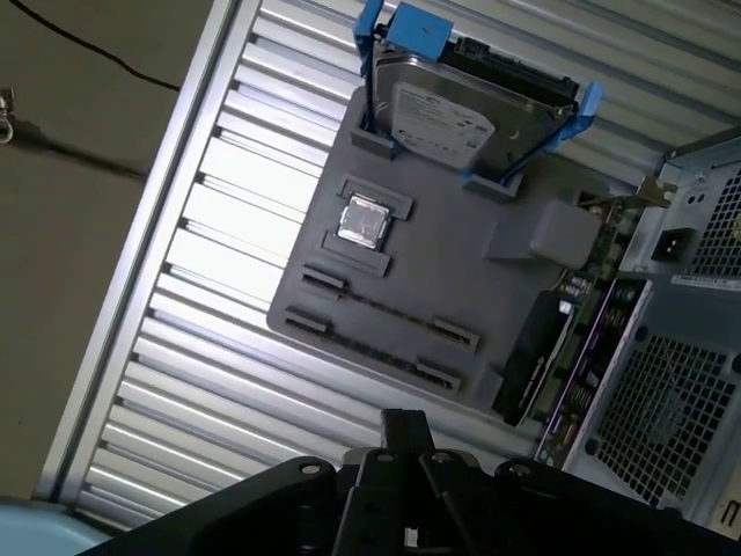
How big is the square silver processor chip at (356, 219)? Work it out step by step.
Physical size: about 3.5 cm
Opposite edges: (341, 214), (385, 229)
Size in pixels = sqrt((385 - 341)^2 + (229 - 214)^2) = 46 px
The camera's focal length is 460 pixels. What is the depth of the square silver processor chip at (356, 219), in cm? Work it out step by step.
Distance = focal length * physical size / size in pixels = 460 * 3.5 / 46 = 35.0 cm
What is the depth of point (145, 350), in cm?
37.7
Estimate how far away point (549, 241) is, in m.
0.225
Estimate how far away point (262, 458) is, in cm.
37.9
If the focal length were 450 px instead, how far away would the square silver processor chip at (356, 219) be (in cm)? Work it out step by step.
Distance = focal length * physical size / size in pixels = 450 * 3.5 / 46 = 34.2 cm
